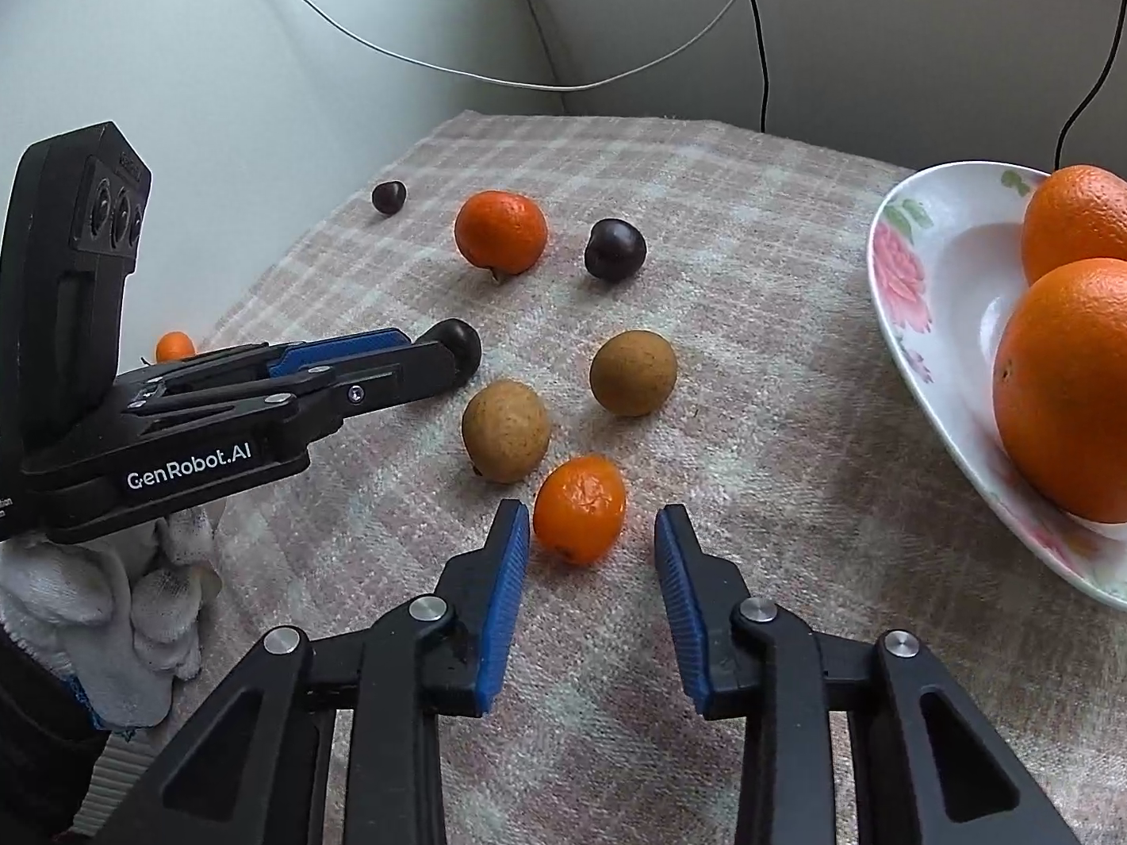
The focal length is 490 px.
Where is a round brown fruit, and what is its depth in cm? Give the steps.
Position in the image: (504, 420)
Endpoints: (486, 386), (526, 474)
Size in pixels = sqrt((526 - 486)**2 + (474 - 386)**2) = 97 px
Actual size ~ 2.8 cm
Depth = focal length * actual size / size in pixels = 490 * 2.8 / 97 = 14.1 cm
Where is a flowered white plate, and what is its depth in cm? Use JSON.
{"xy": [945, 270], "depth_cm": 13.1}
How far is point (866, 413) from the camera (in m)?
0.129
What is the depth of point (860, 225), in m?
0.177
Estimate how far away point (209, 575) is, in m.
0.135
